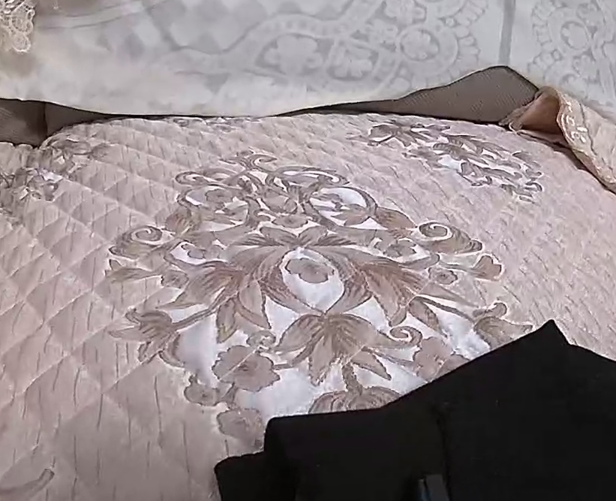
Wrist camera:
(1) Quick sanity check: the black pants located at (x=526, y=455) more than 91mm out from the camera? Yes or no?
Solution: yes
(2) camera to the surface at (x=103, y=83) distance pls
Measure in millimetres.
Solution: 395
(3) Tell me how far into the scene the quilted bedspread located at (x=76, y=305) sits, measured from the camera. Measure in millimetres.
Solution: 202
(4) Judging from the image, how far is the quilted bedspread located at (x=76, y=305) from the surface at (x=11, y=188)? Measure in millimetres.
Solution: 202
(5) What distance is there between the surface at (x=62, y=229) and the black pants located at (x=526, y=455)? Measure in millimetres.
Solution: 274
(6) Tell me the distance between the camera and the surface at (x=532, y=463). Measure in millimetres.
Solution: 128
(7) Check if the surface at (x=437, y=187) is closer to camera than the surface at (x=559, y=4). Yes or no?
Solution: yes
